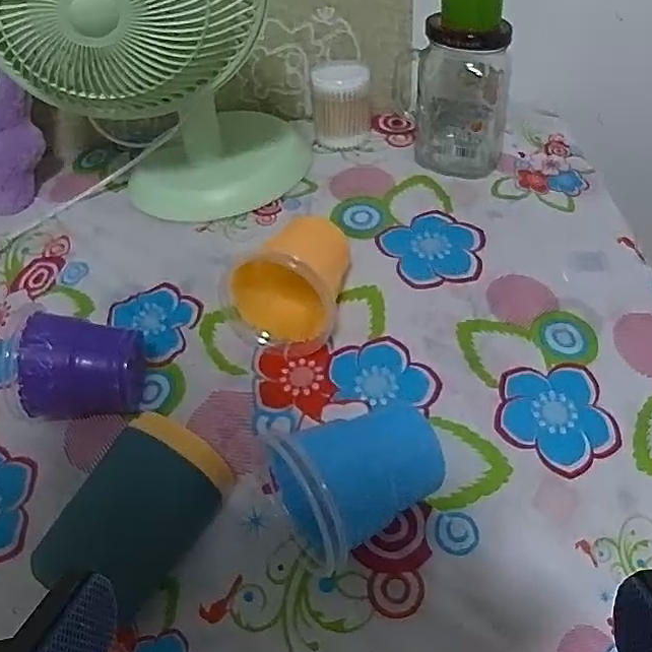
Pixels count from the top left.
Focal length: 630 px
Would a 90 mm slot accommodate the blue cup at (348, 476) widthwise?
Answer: Yes
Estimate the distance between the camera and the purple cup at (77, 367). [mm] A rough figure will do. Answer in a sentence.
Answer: In this image, the depth of the purple cup at (77, 367) is roughly 352 mm.
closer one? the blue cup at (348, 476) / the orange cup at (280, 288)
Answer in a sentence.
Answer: In this photo, of the blue cup at (348, 476) and the orange cup at (280, 288), the one closer to the camera is the blue cup.
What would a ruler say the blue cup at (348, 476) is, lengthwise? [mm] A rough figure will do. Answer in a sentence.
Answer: End to end, the blue cup at (348, 476) spans about 92 mm.
